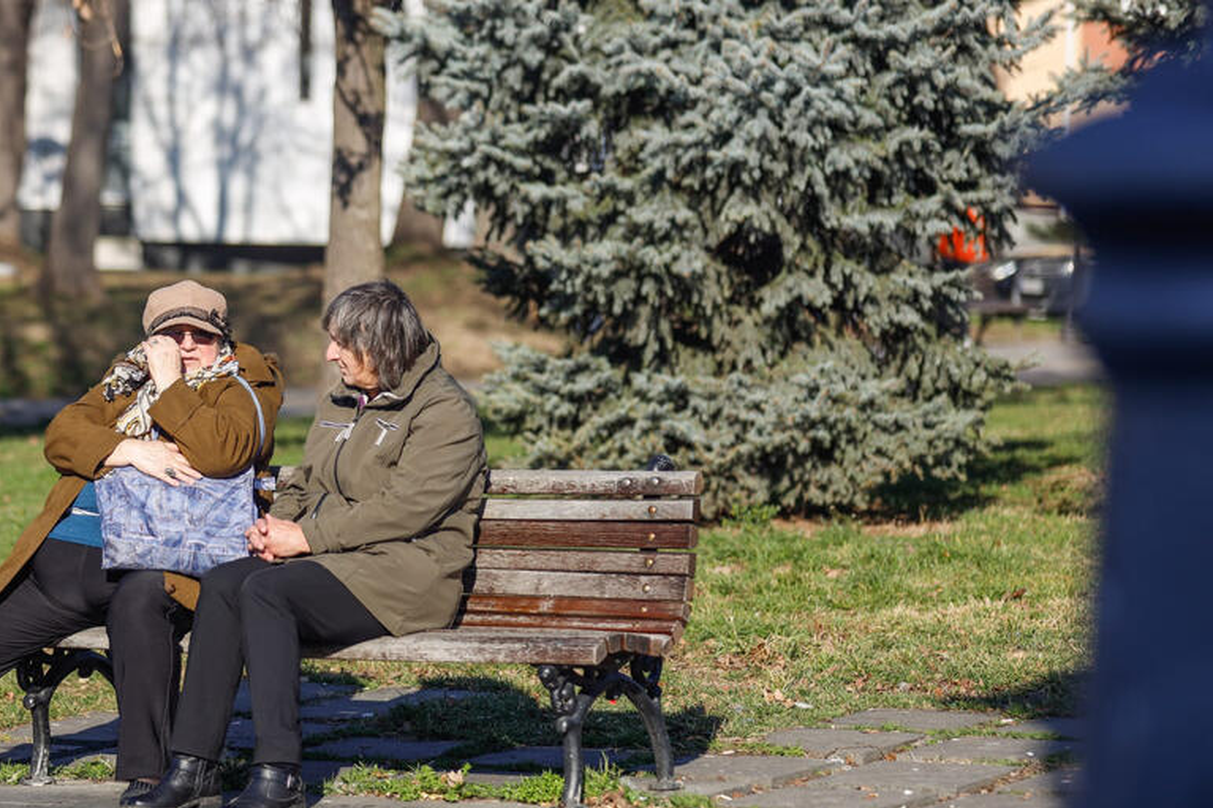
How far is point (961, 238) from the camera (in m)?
23.641
